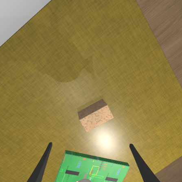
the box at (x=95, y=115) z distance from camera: 33 cm
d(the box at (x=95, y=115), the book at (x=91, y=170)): 21 cm
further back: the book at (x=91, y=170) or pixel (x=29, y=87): the book at (x=91, y=170)
